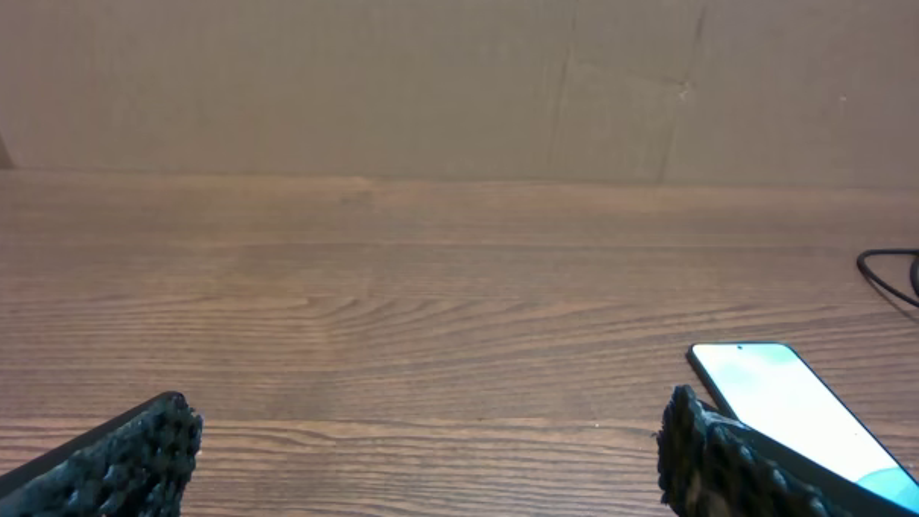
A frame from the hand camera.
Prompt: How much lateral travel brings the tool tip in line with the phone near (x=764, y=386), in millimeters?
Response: Approximately 220 mm right.

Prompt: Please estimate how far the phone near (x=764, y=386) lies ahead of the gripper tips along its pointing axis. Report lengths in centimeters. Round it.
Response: 18 cm in the pointing direction.

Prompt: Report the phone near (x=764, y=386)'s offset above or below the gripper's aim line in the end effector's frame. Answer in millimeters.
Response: It's 156 mm down.

